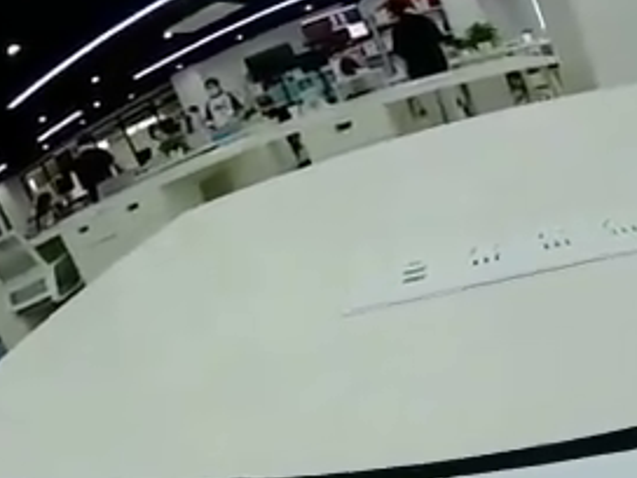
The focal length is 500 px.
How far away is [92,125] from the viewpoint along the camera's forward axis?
5431mm

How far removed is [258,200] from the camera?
73.3cm

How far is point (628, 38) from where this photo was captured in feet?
6.403

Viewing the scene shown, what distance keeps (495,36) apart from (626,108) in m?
4.913

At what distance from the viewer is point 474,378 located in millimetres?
173

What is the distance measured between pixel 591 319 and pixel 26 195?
5.787 metres

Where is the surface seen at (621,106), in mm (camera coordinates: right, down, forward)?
(399, -194, 552)

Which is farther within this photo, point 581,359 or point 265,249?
point 265,249

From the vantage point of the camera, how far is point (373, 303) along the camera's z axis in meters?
0.264

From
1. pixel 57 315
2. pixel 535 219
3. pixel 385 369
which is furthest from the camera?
pixel 57 315

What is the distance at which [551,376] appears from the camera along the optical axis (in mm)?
157

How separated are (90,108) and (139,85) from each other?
65.4 cm

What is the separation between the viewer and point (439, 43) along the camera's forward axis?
3951 millimetres

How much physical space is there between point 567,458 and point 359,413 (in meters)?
0.083

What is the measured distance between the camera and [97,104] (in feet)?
17.784

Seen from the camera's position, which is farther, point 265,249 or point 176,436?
point 265,249

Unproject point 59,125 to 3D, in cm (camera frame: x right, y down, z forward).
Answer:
(-303.0, -151.2, 532.2)

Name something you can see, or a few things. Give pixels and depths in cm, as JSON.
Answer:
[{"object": "power strip", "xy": [588, 249], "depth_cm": 23.4}]
